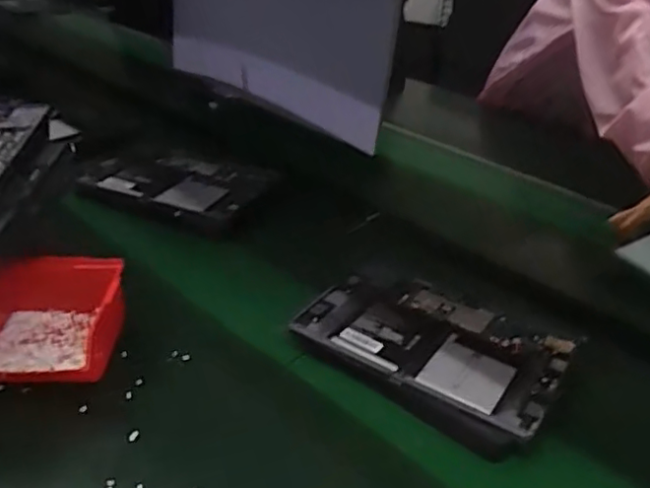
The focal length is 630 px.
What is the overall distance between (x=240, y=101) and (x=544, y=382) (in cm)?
65.0

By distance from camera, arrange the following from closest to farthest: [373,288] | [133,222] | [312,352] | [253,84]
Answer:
[312,352] → [373,288] → [133,222] → [253,84]

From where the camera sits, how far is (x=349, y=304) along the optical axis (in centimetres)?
66.6

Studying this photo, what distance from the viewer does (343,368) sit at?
0.593 meters

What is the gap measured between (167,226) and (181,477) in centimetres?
41.6

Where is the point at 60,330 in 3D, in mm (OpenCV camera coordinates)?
(-255, 84, 625)

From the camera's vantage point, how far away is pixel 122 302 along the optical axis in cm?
62.3

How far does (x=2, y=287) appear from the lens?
0.619 metres

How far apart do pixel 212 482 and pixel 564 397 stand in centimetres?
31.4

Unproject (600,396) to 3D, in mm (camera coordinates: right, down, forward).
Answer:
(248, 138, 553)

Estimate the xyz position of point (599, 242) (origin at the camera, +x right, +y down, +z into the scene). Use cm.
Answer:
(40.4, -0.3, 90.4)

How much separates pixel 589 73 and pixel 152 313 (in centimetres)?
87.3

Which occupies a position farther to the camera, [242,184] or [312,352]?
[242,184]

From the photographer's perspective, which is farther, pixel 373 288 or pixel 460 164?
pixel 460 164

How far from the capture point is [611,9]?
3.435ft

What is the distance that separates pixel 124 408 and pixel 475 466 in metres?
0.305

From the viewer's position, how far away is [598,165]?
1384 millimetres

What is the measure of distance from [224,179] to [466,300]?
0.407 metres

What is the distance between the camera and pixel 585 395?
557 millimetres

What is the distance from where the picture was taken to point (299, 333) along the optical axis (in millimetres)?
614

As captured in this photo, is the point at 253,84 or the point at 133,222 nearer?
the point at 133,222

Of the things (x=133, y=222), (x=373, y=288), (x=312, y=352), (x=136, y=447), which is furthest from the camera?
(x=133, y=222)

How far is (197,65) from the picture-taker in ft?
3.864
